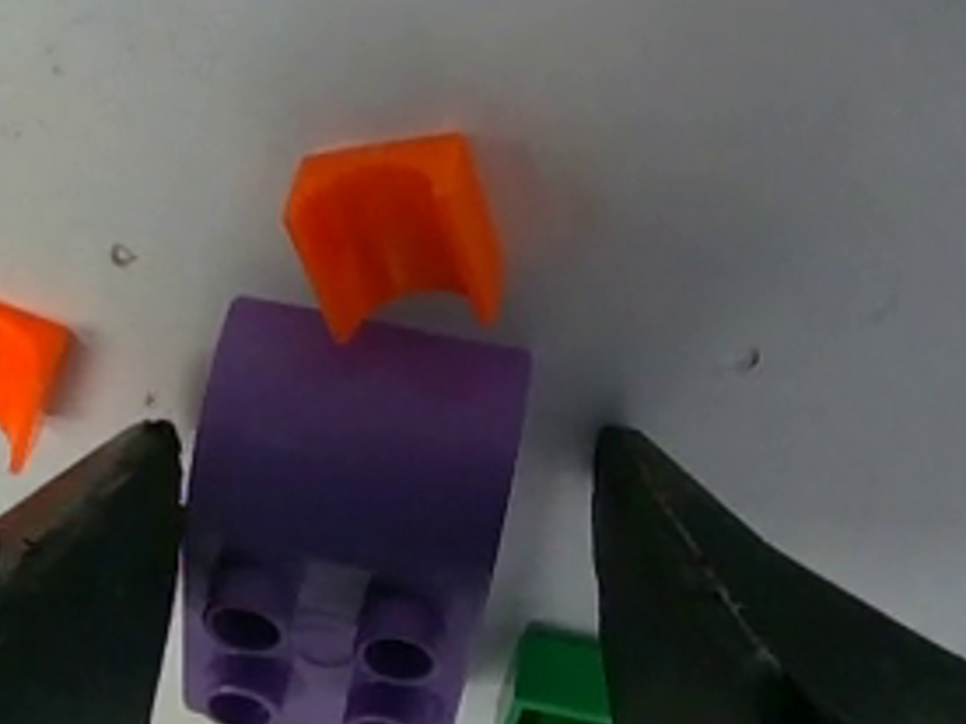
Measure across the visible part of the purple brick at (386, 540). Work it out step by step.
Physical size ≈ 3.1 cm
Opposite edges: (190, 503), (496, 561)
Size in the image = √((496 - 190)² + (561 - 503)²) = 311 px
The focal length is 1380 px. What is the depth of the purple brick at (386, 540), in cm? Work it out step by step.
Depth = focal length × physical size / size in the image = 1380 × 3.1 / 311 = 13.8 cm
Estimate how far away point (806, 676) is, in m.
0.080
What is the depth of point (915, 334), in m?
0.131
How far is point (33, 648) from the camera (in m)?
0.095
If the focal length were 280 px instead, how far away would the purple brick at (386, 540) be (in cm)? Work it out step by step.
Depth = focal length × physical size / size in the image = 280 × 3.1 / 311 = 2.8 cm
